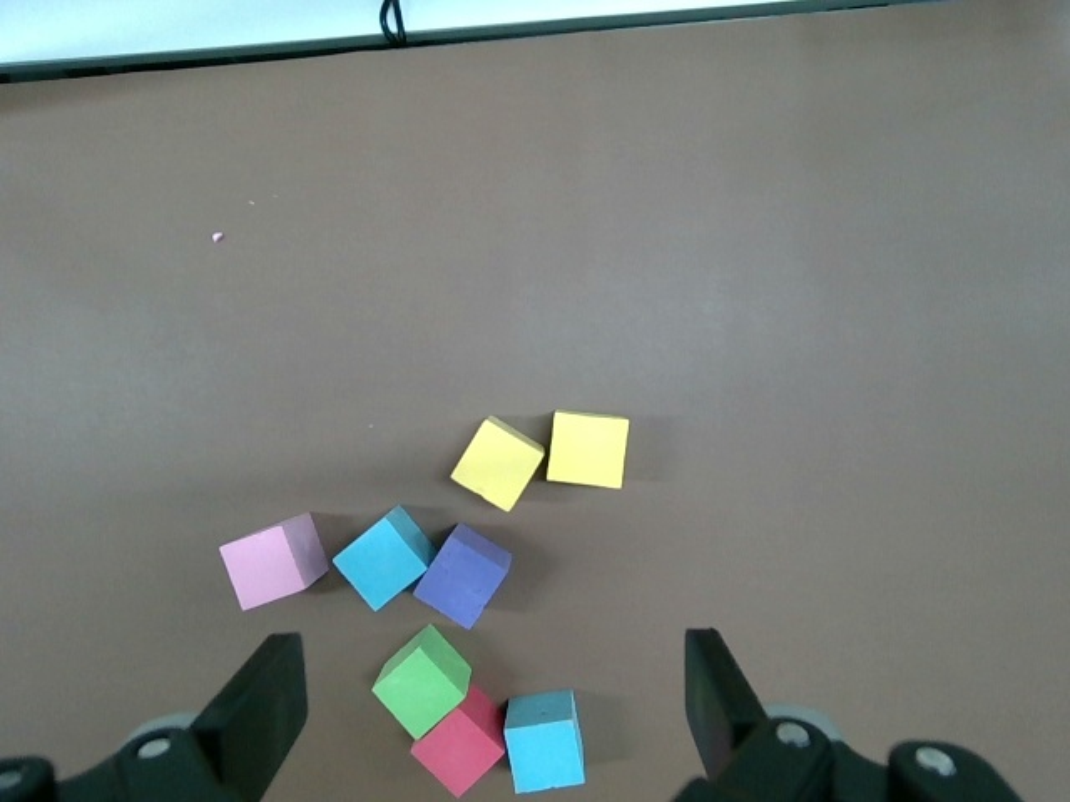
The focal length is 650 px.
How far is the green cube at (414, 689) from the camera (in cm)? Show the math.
Real span ≈ 7.9 cm
Endpoints: (389, 713), (457, 651)
Span in the image = sqrt((457 - 389)^2 + (713 - 651)^2) = 92 px
Depth = focal length * real span / span in the image = 650 * 7.9 / 92 = 55.8 cm
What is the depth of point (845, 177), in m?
0.59
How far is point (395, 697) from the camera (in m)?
0.56
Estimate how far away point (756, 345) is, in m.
0.60
